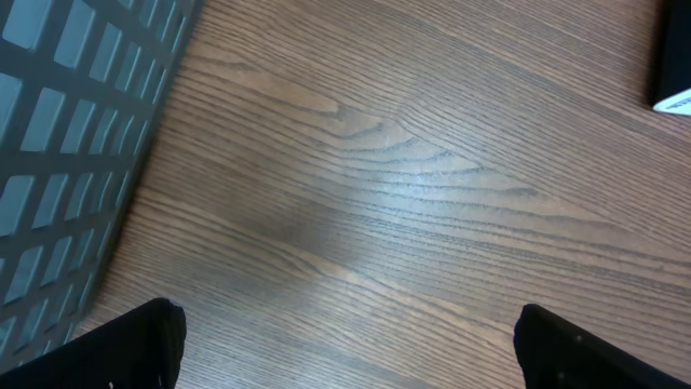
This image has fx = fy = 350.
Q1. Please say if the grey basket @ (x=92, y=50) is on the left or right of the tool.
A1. left

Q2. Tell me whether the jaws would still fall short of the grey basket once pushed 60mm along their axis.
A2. yes

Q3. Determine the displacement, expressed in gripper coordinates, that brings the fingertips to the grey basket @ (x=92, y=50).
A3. 109mm to the left, 63mm up and 91mm forward

